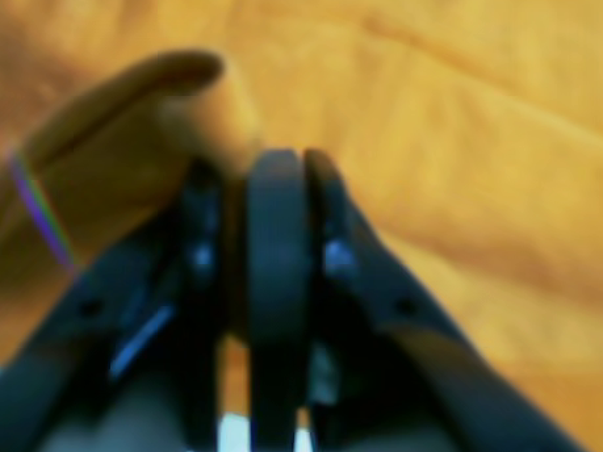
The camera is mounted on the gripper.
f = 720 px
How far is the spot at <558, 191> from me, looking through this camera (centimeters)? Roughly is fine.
About 23 centimeters from the camera.
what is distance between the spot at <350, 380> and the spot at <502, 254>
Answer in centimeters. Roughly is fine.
approx 14 centimeters
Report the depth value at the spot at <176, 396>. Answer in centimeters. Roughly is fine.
Its depth is about 10 centimeters.
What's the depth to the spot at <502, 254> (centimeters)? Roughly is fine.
About 22 centimeters.
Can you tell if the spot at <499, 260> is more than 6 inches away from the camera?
yes
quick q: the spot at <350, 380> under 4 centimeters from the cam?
no
